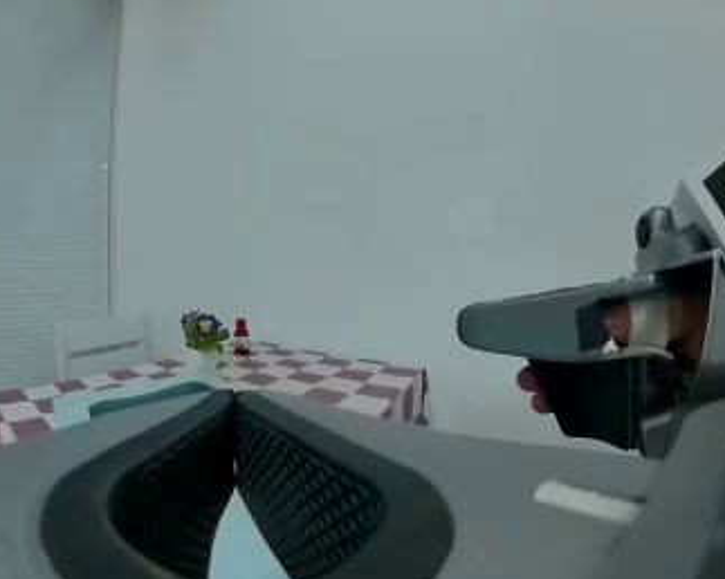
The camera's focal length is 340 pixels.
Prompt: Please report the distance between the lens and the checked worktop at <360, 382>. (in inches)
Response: 30.4 inches.

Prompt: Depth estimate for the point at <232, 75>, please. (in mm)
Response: 1054 millimetres.

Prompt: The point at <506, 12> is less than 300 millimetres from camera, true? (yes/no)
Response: No.

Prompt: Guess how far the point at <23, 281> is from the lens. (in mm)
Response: 721 millimetres.

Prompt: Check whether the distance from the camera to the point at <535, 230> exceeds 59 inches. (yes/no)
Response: No.

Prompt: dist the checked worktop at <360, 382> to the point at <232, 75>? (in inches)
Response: 45.2 inches.

